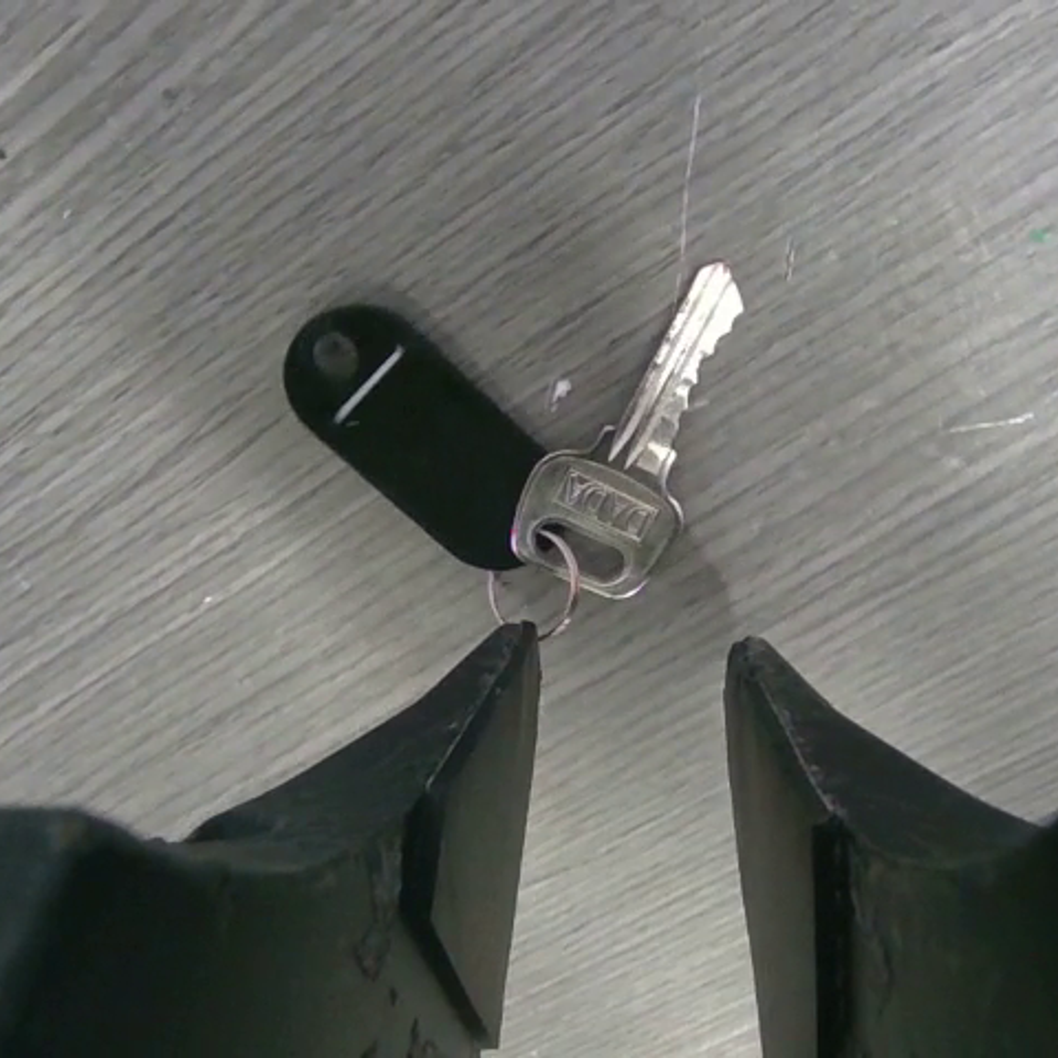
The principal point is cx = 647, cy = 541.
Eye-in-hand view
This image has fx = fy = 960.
- I need the 3D location of the black tag in the camera's coordinate frame (x right, y down, z forward). What is it in inches?
= (-1.5, -0.8, 5.6)
- Where in 3D space is the silver key, relative to the camera? Use the camera axes x right, y down, z forward and give the answer in inches.
= (-0.3, -0.3, 5.9)
